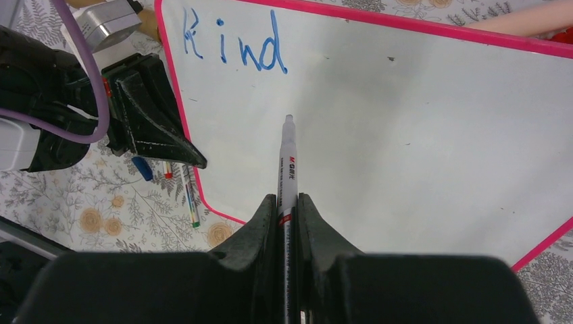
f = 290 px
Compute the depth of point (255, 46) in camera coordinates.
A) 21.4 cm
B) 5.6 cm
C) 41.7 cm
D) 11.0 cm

A

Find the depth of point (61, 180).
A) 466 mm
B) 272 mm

A

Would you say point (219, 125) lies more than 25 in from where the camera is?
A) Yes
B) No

B

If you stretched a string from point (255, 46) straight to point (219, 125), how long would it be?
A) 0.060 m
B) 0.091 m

B

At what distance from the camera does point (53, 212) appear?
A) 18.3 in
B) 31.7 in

A

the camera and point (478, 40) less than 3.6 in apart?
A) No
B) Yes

A

